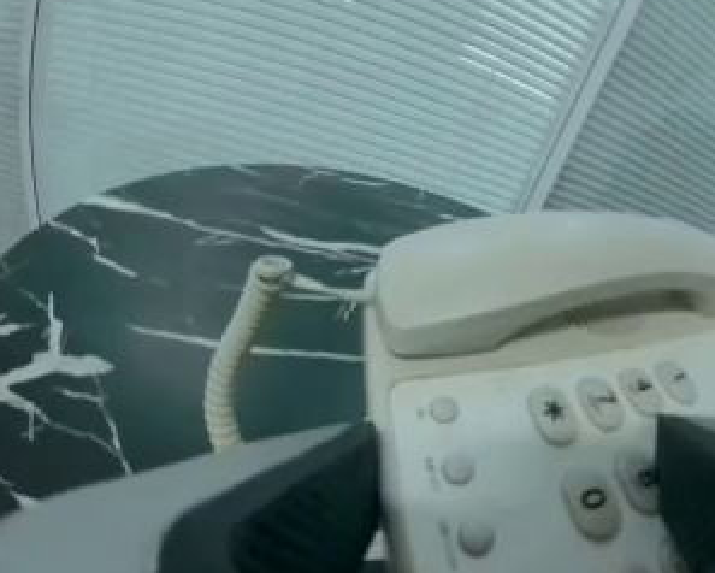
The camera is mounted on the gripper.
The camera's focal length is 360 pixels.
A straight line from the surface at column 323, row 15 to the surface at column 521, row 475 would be 649 millimeters long.
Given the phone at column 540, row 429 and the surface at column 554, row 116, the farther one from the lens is the surface at column 554, row 116.
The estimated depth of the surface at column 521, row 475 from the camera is 87 millimeters.
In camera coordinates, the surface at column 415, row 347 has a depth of 109 millimeters.
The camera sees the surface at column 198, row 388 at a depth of 260 millimeters.
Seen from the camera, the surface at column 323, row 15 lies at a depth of 512 millimeters.
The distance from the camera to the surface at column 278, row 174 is 534 millimeters.
